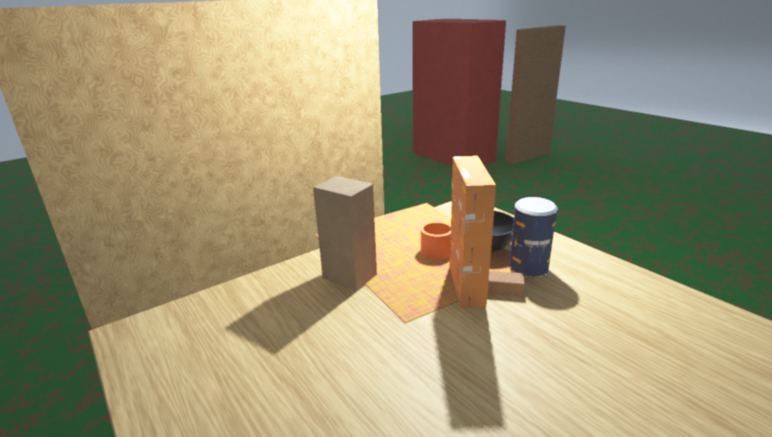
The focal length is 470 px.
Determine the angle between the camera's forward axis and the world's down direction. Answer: 64°
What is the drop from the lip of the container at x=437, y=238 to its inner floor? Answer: 0.04 m
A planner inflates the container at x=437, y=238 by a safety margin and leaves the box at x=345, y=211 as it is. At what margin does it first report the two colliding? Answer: 0.10 m
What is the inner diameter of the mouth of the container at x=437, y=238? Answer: 0.05 m
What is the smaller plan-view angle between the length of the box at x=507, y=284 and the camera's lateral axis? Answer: 12°
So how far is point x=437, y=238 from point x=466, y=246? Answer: 0.16 m
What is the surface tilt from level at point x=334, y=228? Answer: 90°
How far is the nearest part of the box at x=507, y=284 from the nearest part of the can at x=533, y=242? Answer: 0.02 m
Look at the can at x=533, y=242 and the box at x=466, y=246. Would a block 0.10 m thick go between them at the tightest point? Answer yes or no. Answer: no
